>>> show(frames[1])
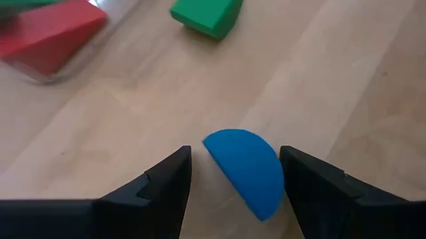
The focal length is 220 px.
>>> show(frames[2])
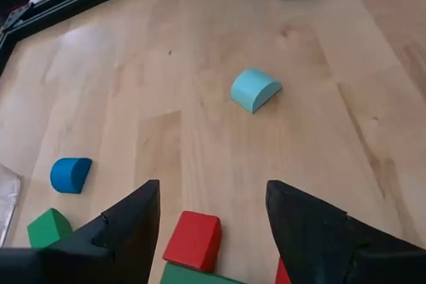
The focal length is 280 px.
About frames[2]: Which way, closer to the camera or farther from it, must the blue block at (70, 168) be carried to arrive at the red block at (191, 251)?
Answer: closer
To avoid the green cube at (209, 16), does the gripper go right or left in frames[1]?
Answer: right
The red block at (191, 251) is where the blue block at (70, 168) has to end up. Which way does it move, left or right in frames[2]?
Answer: right
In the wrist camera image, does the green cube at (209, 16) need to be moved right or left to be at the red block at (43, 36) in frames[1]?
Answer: left
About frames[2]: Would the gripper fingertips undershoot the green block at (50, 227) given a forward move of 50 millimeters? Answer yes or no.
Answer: Yes
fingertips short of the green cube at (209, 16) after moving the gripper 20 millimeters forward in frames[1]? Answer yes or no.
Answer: Yes
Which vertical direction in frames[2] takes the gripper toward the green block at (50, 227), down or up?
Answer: down
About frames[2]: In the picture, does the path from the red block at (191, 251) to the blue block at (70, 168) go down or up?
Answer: up
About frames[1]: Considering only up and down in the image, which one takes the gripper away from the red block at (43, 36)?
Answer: down
